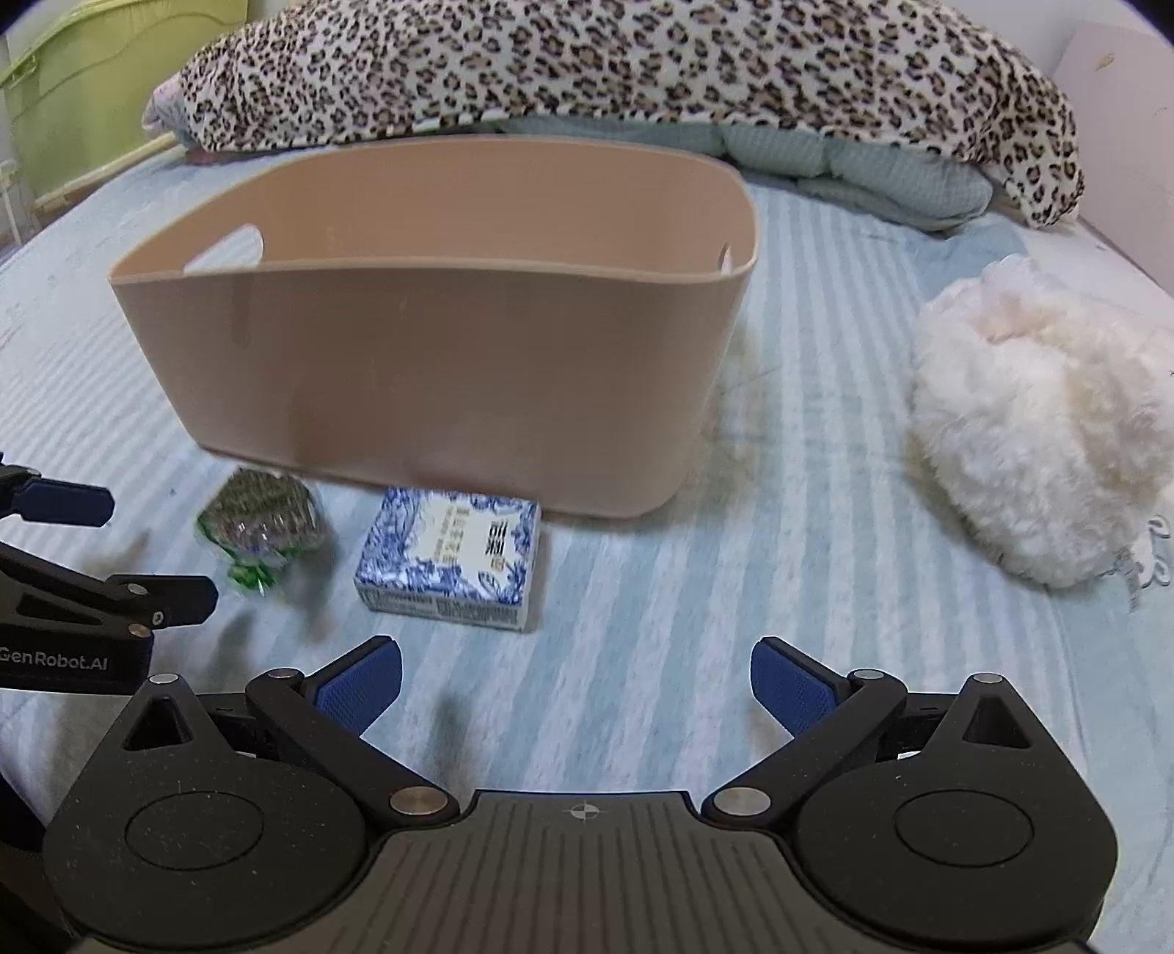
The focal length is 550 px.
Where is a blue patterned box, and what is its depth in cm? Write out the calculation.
Location: (442, 555)
Opposite edges: (438, 618), (455, 492)
Apparent span = √((455 - 438)² + (618 - 492)²) = 127 px
True span ≈ 4.8 cm
Distance = focal length · true span / apparent span = 550 · 4.8 / 127 = 20.8 cm
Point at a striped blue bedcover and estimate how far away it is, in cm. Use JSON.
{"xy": [808, 528], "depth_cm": 23.3}
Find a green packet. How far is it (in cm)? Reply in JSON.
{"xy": [263, 518], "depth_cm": 18.4}
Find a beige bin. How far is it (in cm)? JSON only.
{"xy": [458, 312], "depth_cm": 15.0}
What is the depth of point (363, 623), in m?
0.19
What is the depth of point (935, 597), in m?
0.21
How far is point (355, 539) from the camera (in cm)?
21.8
